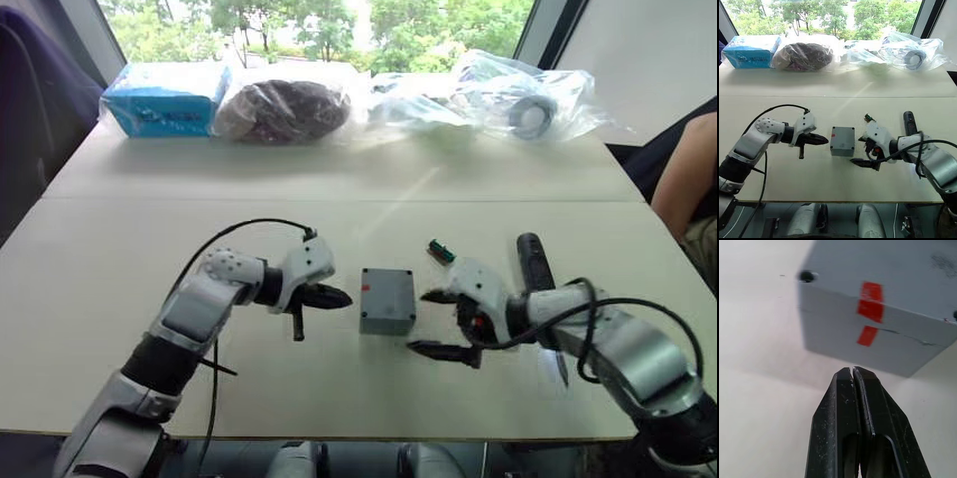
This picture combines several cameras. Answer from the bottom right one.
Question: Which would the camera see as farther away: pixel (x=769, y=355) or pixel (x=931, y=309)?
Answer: Pixel (x=769, y=355) is more distant.

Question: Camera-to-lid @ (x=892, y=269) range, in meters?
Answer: Close to 0.098 m.

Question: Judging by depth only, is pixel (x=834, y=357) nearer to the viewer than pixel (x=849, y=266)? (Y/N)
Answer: N

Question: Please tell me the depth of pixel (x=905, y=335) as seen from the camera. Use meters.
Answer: It's roughly 0.100 m from the lens.

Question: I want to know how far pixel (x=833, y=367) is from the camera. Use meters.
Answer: Around 0.134 m.

